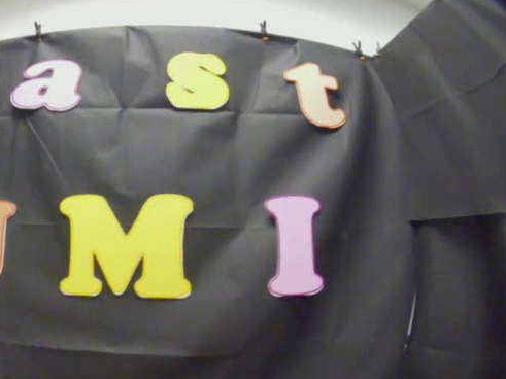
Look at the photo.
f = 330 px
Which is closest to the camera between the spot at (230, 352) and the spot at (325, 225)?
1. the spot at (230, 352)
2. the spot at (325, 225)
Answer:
1
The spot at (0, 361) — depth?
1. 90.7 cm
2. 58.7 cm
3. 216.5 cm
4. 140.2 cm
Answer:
2
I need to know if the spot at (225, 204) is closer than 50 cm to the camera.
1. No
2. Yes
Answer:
1
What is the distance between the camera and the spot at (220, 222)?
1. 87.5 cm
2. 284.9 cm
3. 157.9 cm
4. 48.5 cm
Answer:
1
